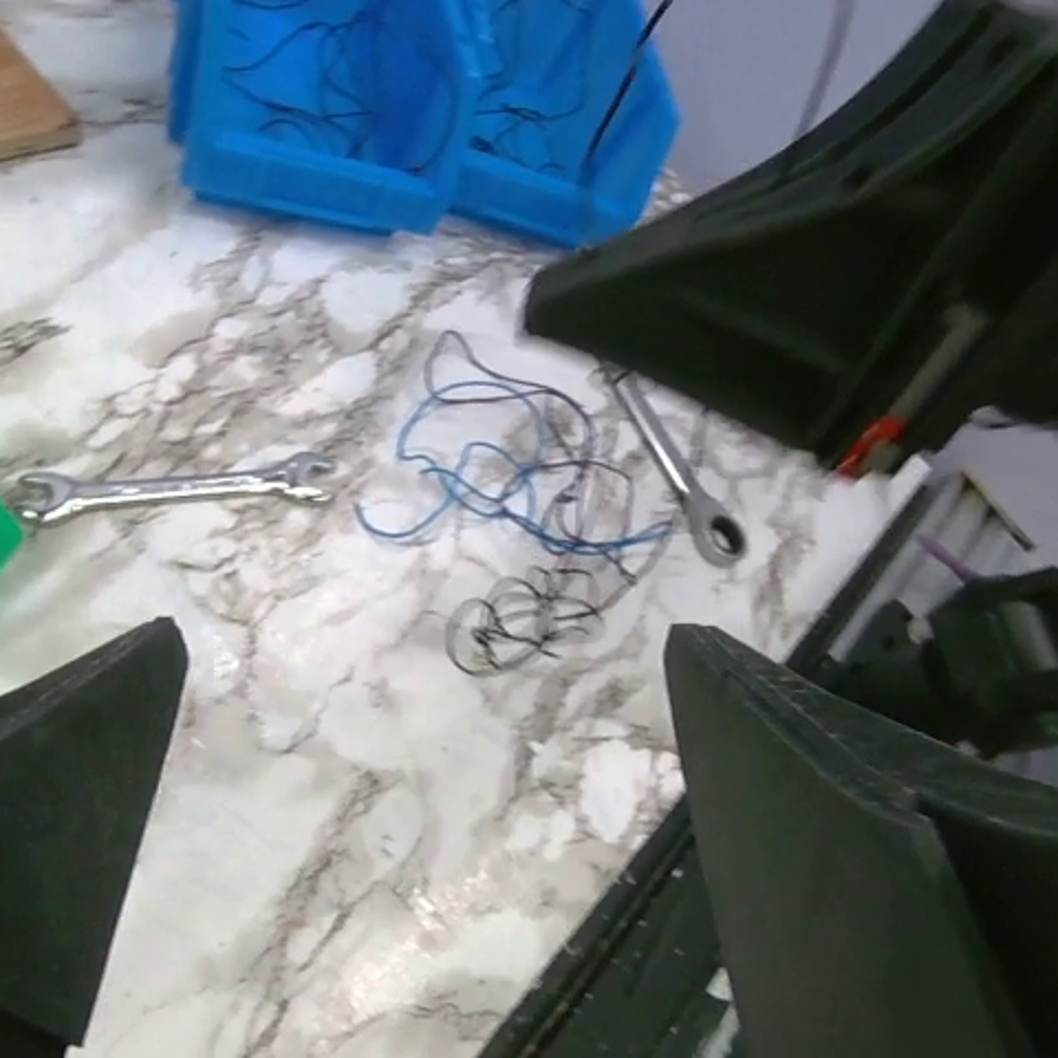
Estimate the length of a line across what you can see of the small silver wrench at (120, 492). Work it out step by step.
Physical size ≈ 13.3 cm
Edge pixels: (18, 500), (310, 479)
Size in the image = sqrt((310 - 18)^2 + (500 - 479)^2) = 293 px
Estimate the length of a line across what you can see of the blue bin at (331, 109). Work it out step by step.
Physical size ≈ 16.7 cm
Edge pixels: (173, 116), (472, 116)
Size in the image = 472 - 173 = 299 px
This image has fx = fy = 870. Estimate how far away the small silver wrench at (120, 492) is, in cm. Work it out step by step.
Depth = focal length * physical size / size in the image = 870 * 13.3 / 293 = 39.5 cm
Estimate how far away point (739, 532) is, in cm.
56.1
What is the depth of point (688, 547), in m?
0.55
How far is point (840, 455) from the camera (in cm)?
21.3
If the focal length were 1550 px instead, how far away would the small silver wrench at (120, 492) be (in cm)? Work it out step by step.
Depth = focal length * physical size / size in the image = 1550 * 13.3 / 293 = 70.4 cm
